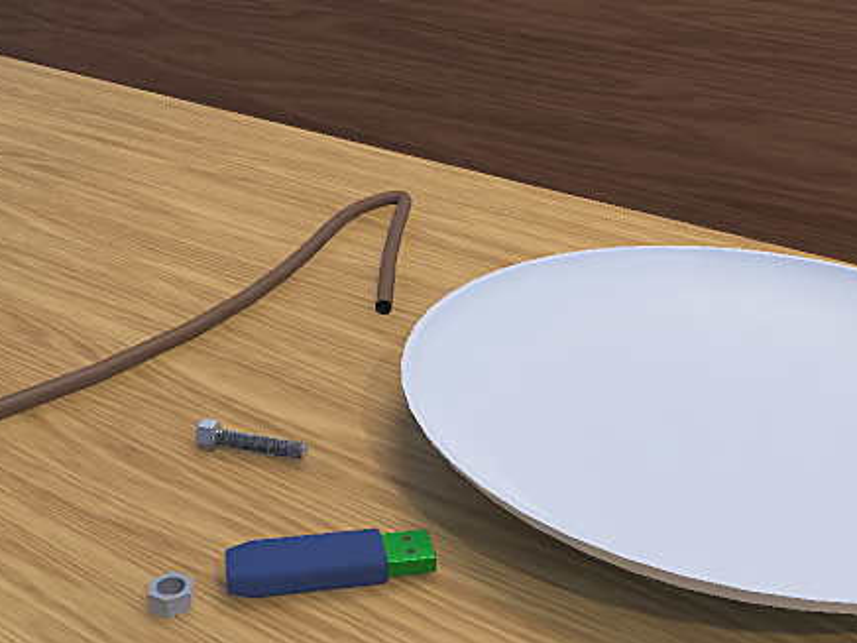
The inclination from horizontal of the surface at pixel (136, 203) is 0°.
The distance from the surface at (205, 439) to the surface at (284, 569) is 6.9 cm.
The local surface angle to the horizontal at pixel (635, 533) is 0°.
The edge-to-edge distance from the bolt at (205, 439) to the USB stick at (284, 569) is 4.1 cm.
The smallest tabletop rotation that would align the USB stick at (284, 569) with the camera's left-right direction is 12°.
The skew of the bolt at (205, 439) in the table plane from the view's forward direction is 75°.
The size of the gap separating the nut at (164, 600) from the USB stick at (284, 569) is 0.8 cm.
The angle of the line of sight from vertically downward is 65°.
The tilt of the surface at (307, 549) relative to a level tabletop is 0°.
